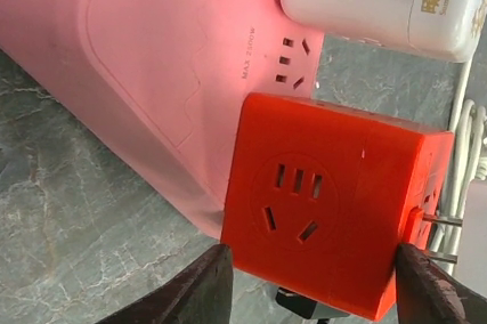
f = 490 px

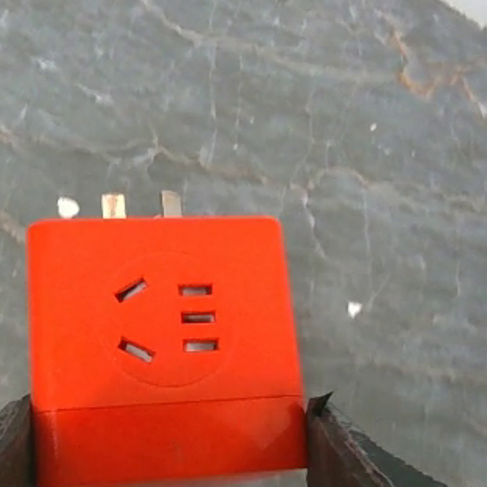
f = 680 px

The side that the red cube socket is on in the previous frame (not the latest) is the right.
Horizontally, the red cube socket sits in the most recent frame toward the left.
